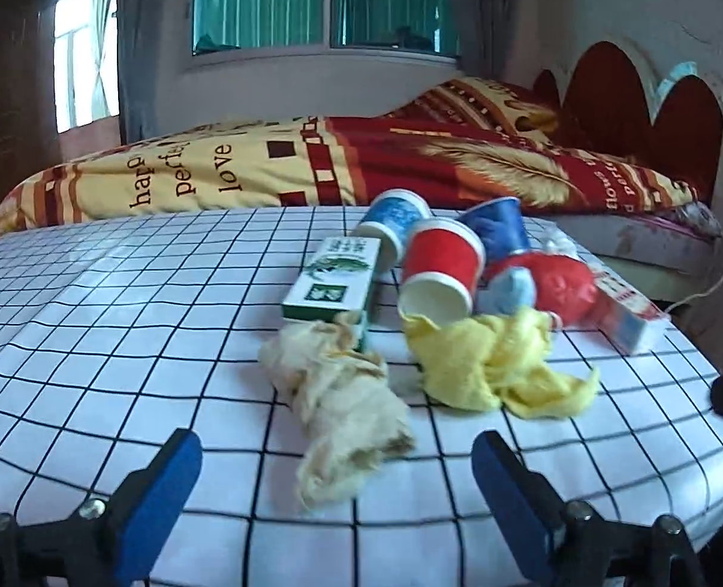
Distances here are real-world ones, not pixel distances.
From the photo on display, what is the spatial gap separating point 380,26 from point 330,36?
1.161 feet

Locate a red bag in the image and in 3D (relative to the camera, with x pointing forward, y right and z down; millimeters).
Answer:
[563, 285], at (267, 164, -10)

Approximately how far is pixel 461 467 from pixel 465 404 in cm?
3.6

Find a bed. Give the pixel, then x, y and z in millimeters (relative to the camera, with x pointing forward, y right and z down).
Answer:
[284, 165], at (573, -124, -215)

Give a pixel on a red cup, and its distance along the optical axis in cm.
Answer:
(443, 273), 24.5 cm

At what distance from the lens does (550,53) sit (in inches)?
59.10

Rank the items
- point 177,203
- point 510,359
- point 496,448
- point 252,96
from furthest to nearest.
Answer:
point 252,96
point 177,203
point 510,359
point 496,448

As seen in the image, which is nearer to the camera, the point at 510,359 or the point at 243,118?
the point at 510,359

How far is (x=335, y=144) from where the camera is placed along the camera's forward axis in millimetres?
601

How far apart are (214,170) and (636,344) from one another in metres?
0.626

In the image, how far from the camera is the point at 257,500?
0.466 feet

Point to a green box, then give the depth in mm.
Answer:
(335, 282), 259 mm

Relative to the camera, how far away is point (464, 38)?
1625 mm

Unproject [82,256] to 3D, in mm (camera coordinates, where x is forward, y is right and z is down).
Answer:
(396, -380, -63)

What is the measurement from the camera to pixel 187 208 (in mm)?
570

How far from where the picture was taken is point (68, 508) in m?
0.116

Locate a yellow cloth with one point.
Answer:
[494,369]

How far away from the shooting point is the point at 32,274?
34.9 centimetres

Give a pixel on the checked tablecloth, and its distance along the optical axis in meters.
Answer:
(44, 345), 0.227 meters

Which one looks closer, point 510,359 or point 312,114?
point 510,359

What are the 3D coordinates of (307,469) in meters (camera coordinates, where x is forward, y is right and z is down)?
(0.141, -0.022, 0.074)

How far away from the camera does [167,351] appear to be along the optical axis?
0.237 m

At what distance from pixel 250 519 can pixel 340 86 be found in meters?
2.067
